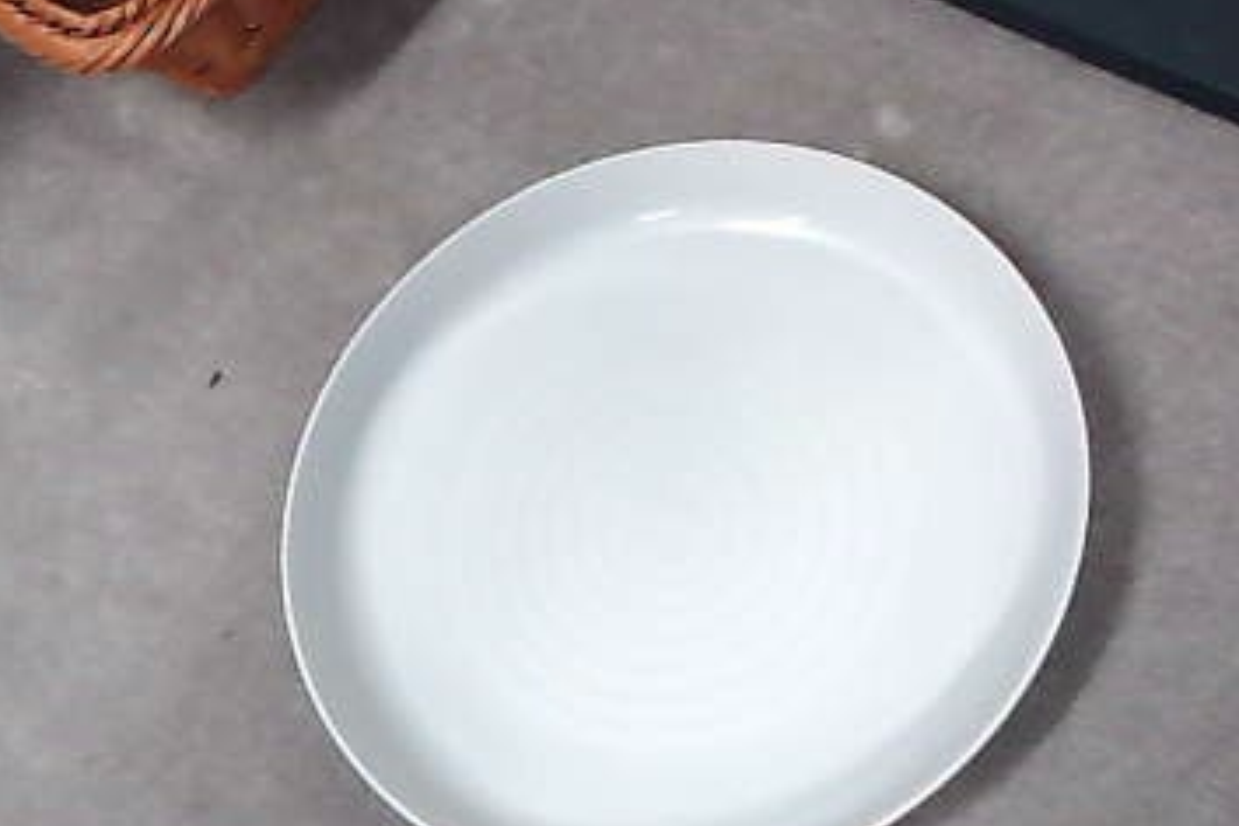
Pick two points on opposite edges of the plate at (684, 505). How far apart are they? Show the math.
Real size ≈ 18.4 cm
Opposite edges: (285, 518), (1086, 518)
Size in the image = 1086 − 285 = 801 px
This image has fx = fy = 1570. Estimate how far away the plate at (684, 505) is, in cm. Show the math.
Depth = focal length × real size ÷ size in the image = 1570 × 18.4 ÷ 801 = 36.1 cm
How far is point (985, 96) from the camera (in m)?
0.383
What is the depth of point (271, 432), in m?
0.430
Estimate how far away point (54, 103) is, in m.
0.501
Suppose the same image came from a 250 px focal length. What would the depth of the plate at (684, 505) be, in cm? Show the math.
Depth = focal length × real size ÷ size in the image = 250 × 18.4 ÷ 801 = 5.7 cm
